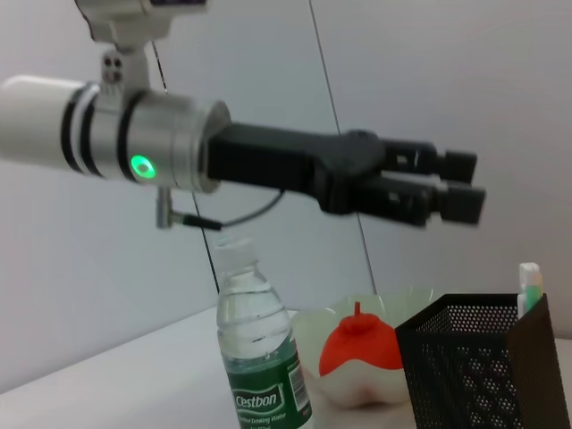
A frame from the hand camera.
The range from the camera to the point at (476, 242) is 56.8 centimeters.
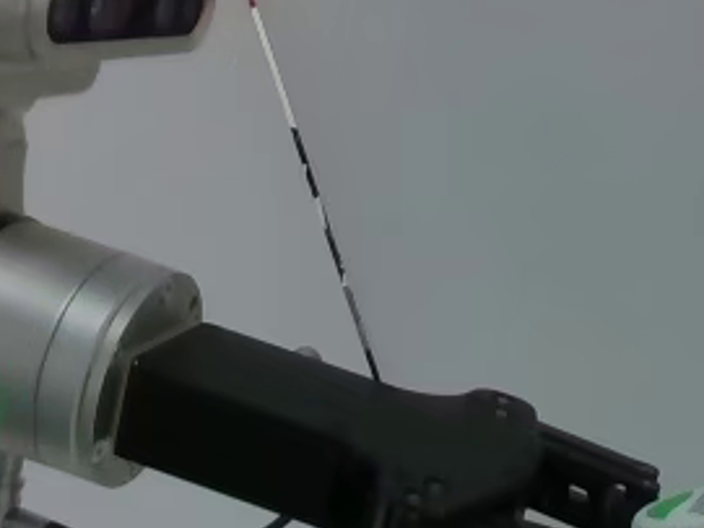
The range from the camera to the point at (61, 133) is 94.3 centimeters.
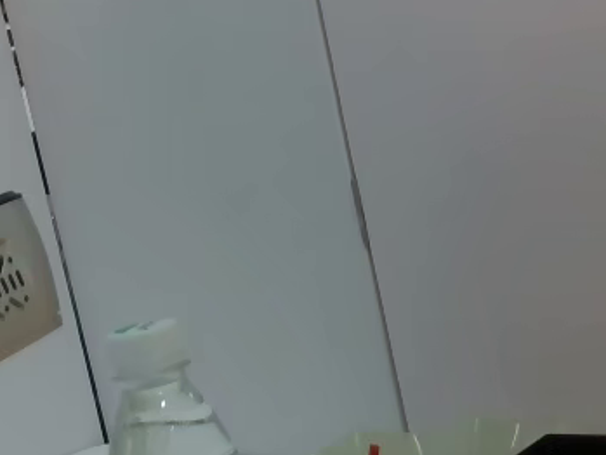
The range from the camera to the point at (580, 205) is 58.2 centimeters.
